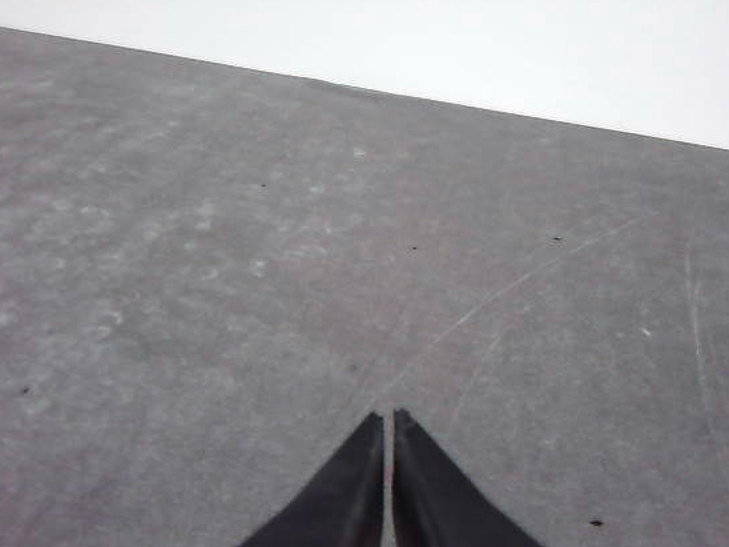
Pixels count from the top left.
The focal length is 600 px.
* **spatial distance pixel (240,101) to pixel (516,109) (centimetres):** 31
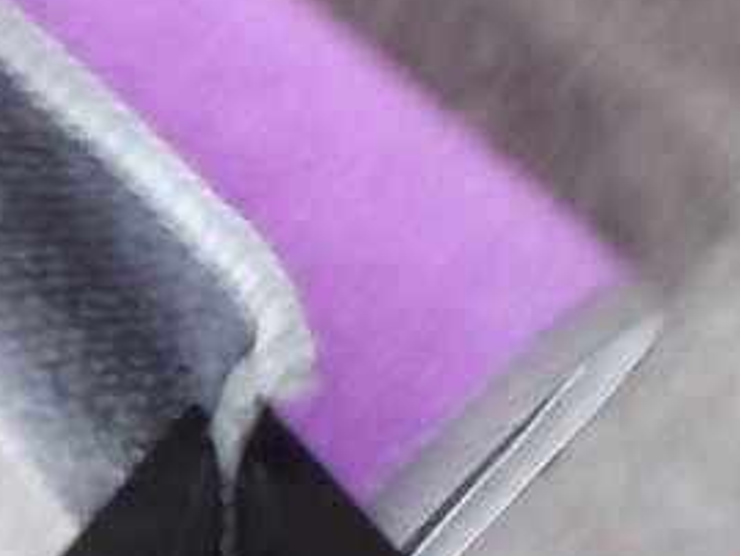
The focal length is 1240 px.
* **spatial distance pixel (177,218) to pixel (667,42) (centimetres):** 9
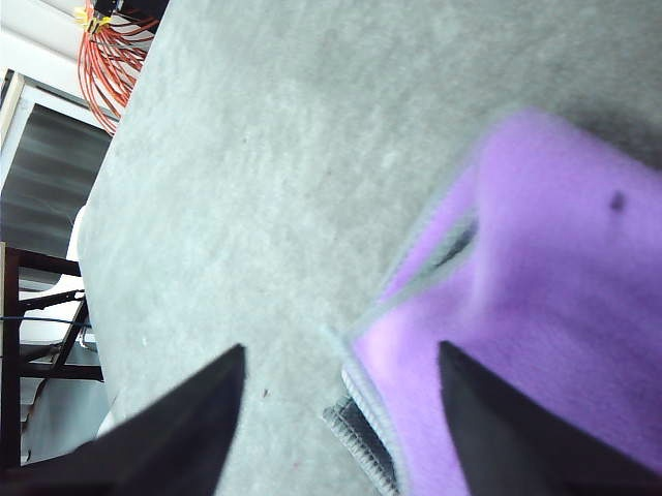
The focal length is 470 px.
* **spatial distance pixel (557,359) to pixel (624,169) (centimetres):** 5
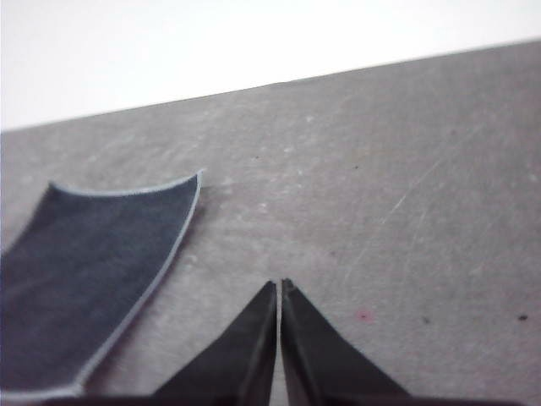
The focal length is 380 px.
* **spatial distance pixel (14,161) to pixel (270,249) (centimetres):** 60
